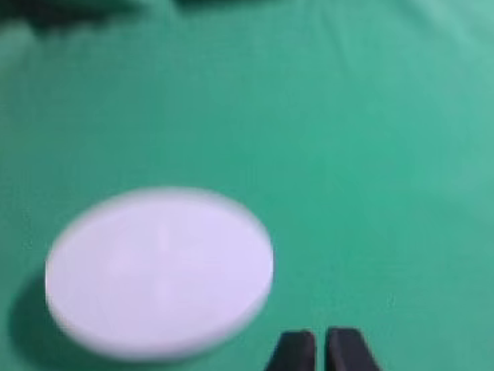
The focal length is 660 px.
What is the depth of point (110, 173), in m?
0.449
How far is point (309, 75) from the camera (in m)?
0.549
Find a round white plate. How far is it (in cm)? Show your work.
Location: (159, 272)
Edges: (46, 273), (272, 273)
Span in pixels = 272 - 46 = 226 px
Actual span ≈ 11.9 cm
Distance from the camera = focal length × actual span / span in pixels = 660 × 11.9 / 226 = 34.8 cm
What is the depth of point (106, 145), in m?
0.481
